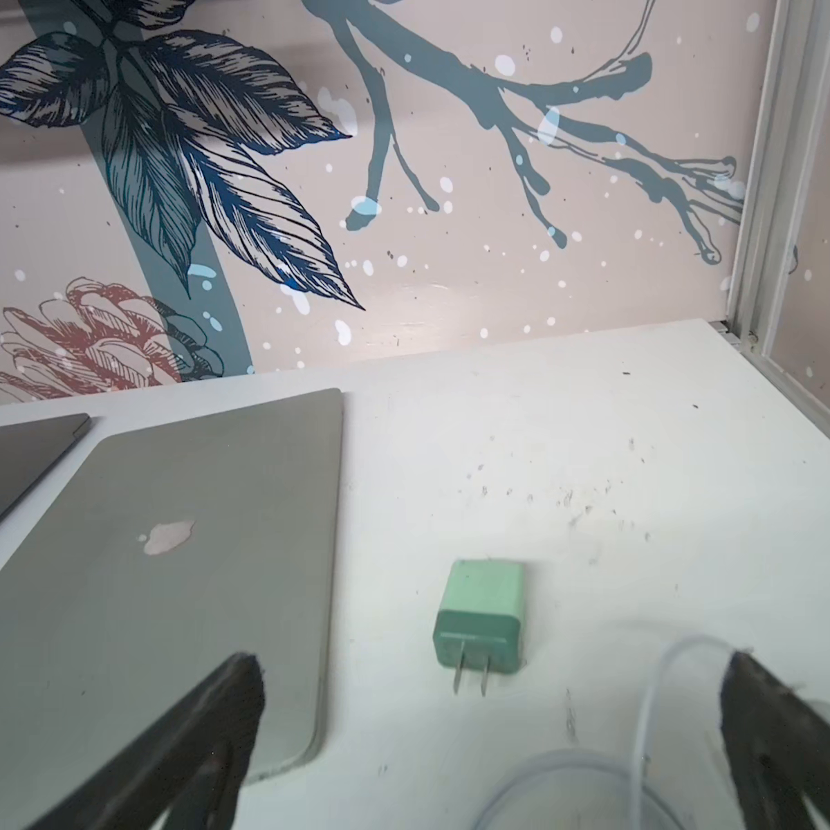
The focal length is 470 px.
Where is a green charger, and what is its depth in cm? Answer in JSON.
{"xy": [480, 618], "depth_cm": 22.5}
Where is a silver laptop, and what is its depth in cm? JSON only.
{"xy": [171, 566], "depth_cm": 28.4}
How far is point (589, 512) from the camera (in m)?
0.31
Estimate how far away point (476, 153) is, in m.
0.48
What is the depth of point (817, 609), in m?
0.24
